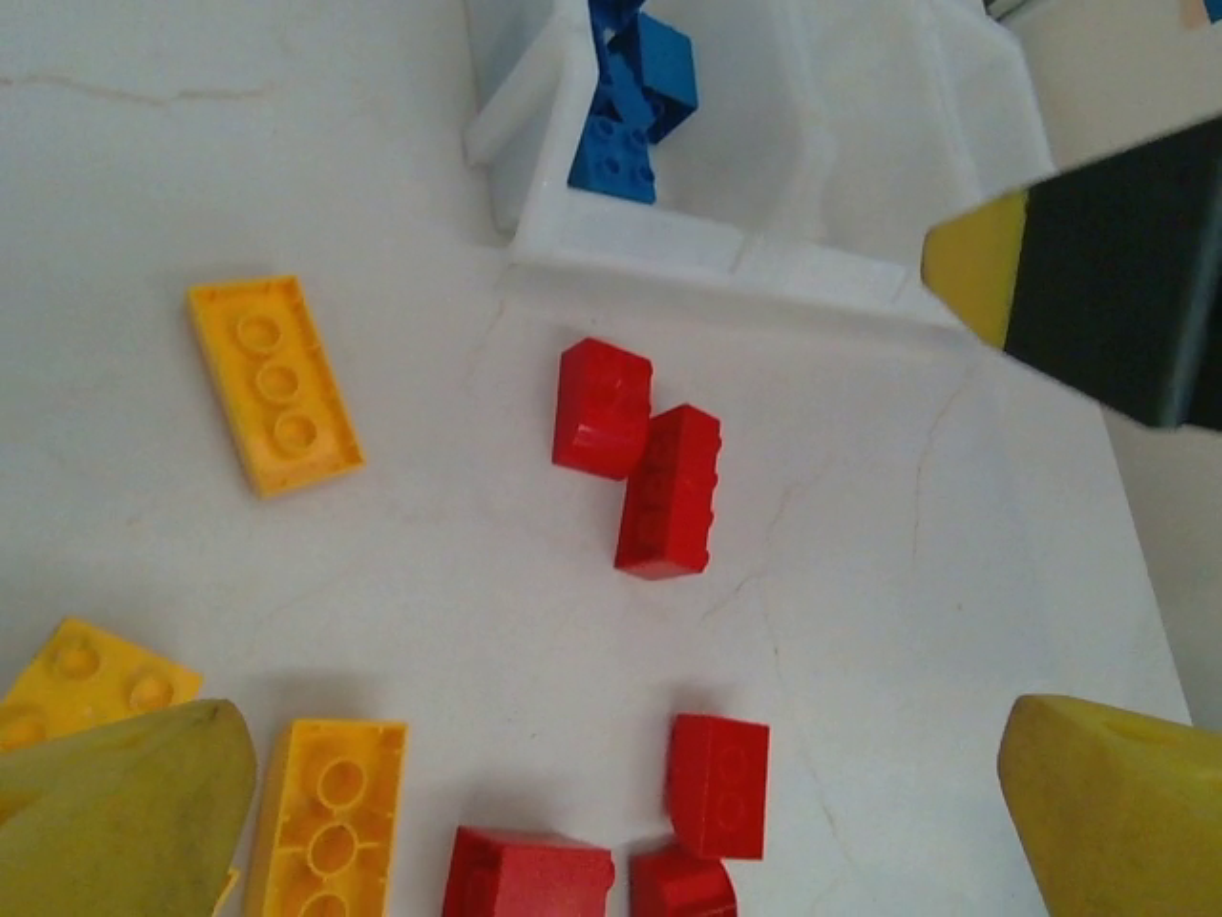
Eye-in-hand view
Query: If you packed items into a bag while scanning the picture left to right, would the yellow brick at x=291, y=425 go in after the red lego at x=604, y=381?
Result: no
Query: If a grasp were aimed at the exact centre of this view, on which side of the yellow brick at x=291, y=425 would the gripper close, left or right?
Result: right
